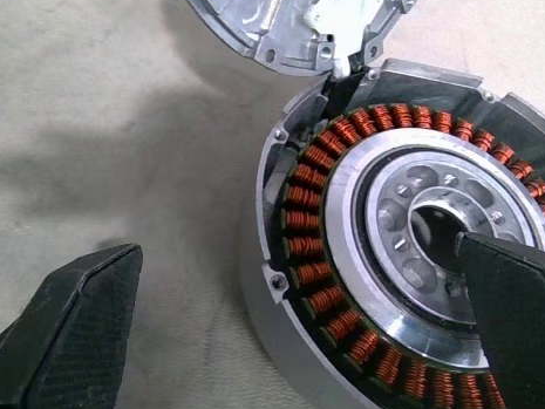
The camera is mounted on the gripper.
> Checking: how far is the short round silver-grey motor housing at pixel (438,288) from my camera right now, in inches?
Somewhere near 3.9 inches.
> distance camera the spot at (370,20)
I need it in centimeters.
11.3 centimeters from the camera.
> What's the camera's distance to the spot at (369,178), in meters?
It's about 0.106 meters away.
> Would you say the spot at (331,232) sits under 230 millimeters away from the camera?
yes
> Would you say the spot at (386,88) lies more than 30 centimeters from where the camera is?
no
